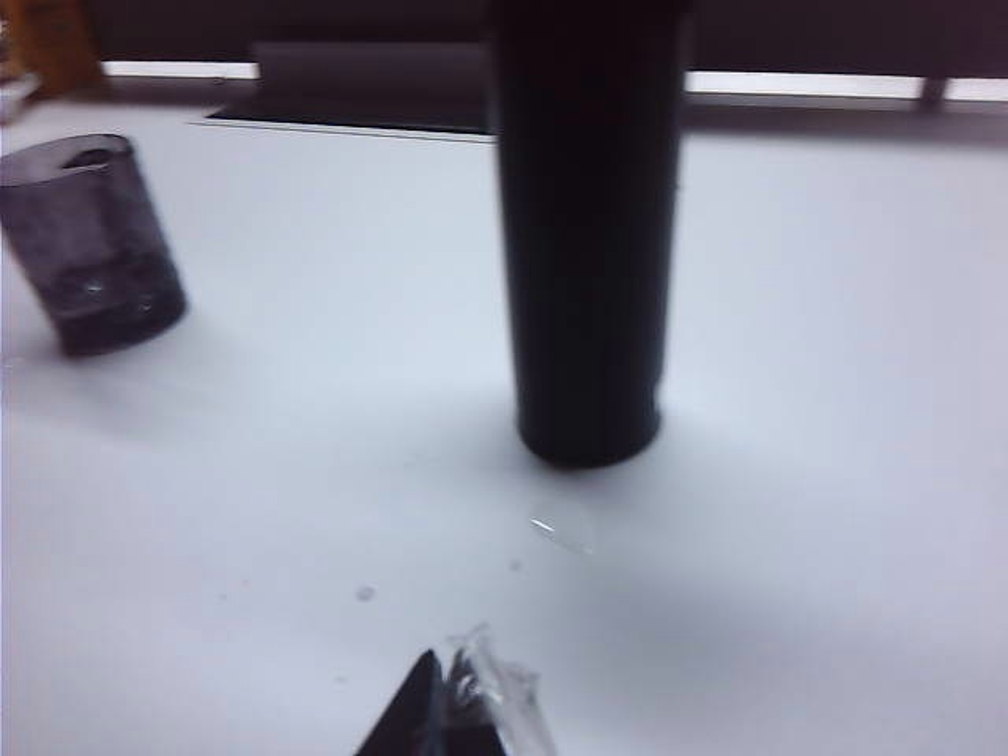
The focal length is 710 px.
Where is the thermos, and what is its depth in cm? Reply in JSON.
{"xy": [586, 237], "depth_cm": 23.4}
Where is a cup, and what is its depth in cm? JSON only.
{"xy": [95, 243], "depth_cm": 37.0}
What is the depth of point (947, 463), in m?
0.280
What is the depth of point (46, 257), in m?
0.361
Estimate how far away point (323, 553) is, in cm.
27.1
